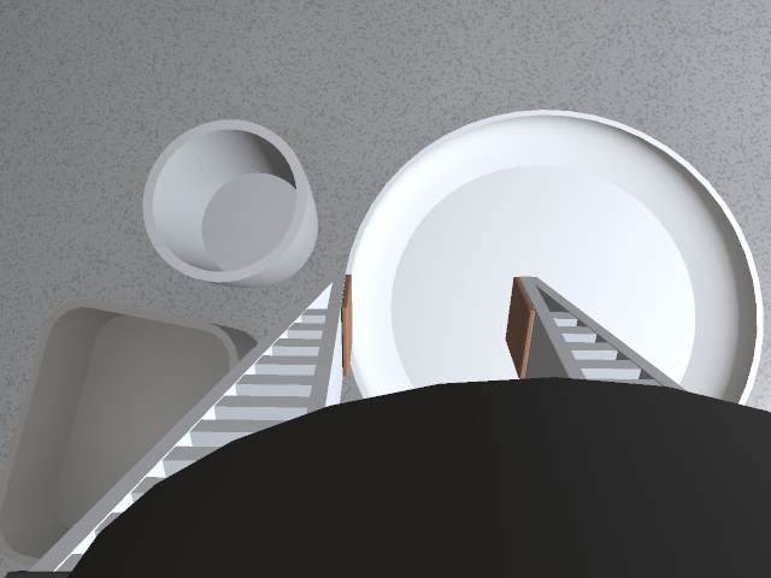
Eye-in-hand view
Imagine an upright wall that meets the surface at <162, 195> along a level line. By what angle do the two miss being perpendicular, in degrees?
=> 87
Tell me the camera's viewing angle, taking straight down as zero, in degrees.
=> 9
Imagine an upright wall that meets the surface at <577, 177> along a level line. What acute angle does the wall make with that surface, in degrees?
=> 90
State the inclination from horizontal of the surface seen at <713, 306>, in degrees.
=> 21
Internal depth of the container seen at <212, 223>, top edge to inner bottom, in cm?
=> 3.4
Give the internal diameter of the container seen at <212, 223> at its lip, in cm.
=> 5.0
